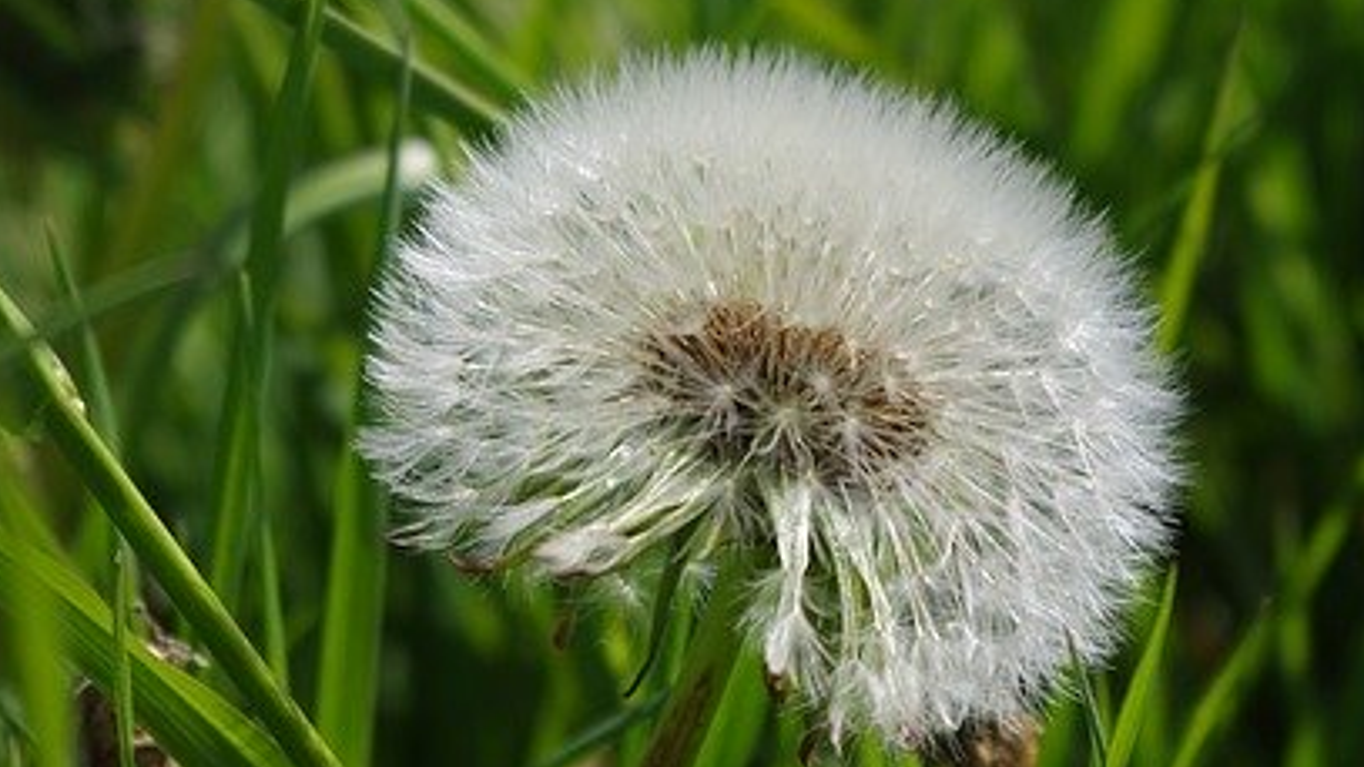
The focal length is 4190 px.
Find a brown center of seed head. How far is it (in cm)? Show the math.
Position in the image: (785, 396)
Endpoints: (645, 353), (926, 437)
Apparent span = √((926 − 645)² + (437 − 353)²) = 293 px
Physical span ≈ 1.5 cm
Distance = focal length × physical span / apparent span = 4190 × 1.5 / 293 = 21.5 cm
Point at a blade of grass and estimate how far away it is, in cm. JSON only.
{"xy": [266, 259], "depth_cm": 23.6}
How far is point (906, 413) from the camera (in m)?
0.223
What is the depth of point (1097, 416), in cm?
22.6
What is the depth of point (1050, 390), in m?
0.226
